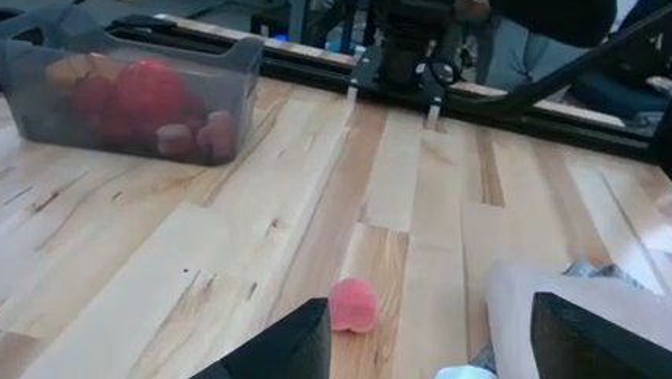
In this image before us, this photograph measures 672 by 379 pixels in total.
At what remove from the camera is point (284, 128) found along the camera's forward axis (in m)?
0.55

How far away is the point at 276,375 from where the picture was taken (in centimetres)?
7.0

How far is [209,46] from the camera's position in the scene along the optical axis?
704 millimetres

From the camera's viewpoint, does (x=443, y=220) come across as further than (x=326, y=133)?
No

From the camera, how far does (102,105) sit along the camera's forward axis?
42.1 cm

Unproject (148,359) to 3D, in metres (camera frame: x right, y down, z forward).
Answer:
(-0.096, 0.088, 0.263)

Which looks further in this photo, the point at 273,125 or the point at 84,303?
the point at 273,125

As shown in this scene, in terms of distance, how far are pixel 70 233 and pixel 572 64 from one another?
573 millimetres

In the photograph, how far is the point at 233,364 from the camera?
7.3 cm

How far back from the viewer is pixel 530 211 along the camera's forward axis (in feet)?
1.54

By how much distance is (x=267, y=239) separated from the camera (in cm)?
37.0

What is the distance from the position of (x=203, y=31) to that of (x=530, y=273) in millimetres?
591

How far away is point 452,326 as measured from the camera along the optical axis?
315mm

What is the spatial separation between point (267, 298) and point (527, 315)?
158mm

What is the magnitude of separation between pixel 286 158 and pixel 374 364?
25.6 centimetres

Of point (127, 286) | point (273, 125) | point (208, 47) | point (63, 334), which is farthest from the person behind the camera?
point (208, 47)

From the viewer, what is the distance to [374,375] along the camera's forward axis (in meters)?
0.27

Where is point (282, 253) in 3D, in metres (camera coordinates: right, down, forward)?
(-0.037, 0.045, 0.358)

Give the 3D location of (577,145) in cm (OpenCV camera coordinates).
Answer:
(32.1, -5.8, 65.0)

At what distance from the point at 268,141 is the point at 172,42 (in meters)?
0.27

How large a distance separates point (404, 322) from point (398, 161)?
0.24 metres

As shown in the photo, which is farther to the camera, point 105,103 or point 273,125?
point 273,125

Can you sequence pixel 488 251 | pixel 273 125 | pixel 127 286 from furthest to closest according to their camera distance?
pixel 273 125
pixel 488 251
pixel 127 286
